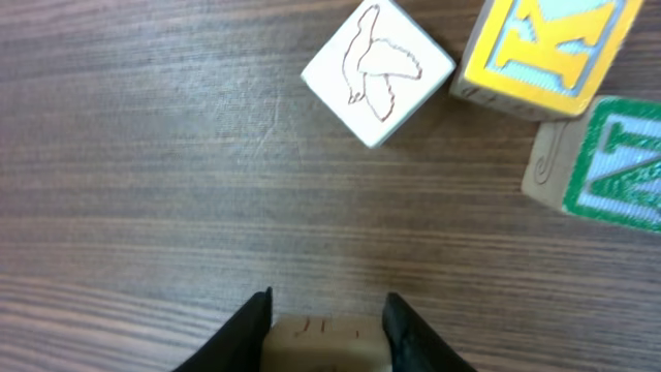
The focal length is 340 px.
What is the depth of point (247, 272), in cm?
14.2
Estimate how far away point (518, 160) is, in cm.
11.1
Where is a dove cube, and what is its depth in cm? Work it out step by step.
Position in the image: (375, 72)
Edges: (334, 111), (418, 26)
Size in pixels = sqrt((418 - 334)**2 + (111 - 26)**2) = 120 px
Actual size ~ 3.0 cm
Depth = focal length * actual size / size in pixels = 340 * 3.0 / 120 = 8.5 cm
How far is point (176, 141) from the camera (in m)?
0.140
